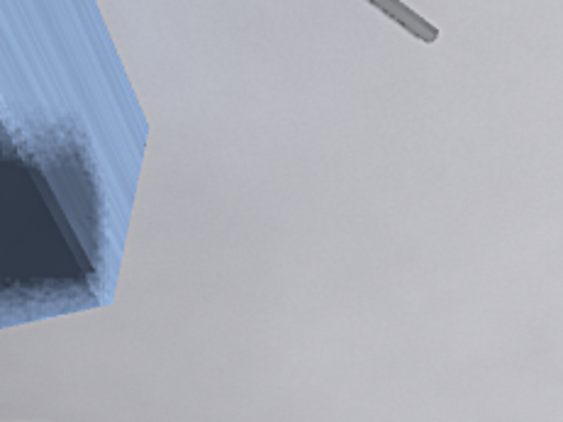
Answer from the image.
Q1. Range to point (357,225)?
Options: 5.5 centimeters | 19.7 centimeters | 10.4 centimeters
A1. 19.7 centimeters

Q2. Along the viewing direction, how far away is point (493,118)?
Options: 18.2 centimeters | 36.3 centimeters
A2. 18.2 centimeters

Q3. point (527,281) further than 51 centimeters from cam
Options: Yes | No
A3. No

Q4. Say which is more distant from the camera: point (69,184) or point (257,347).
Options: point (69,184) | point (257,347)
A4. point (257,347)

